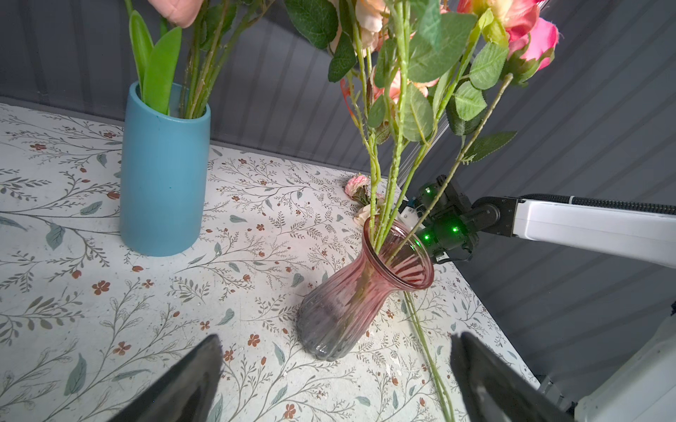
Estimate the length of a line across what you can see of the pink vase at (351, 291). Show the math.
True span ≈ 22.1 cm
Edge pixels: (299, 335), (416, 237)
Span in pixels = √((416 − 299)² + (335 − 237)²) = 153 px
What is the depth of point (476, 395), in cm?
8.1
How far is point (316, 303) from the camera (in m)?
0.343
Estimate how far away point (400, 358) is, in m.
0.437
